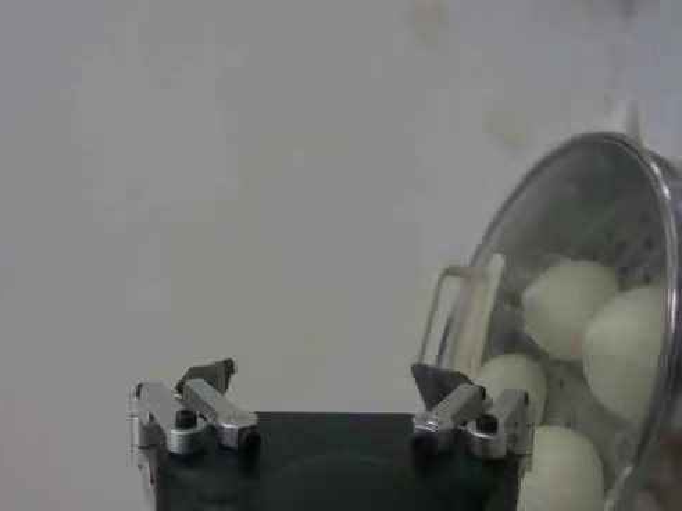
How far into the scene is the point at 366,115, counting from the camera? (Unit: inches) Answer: 27.5
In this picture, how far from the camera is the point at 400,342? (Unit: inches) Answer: 25.7
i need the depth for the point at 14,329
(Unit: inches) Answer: 23.5
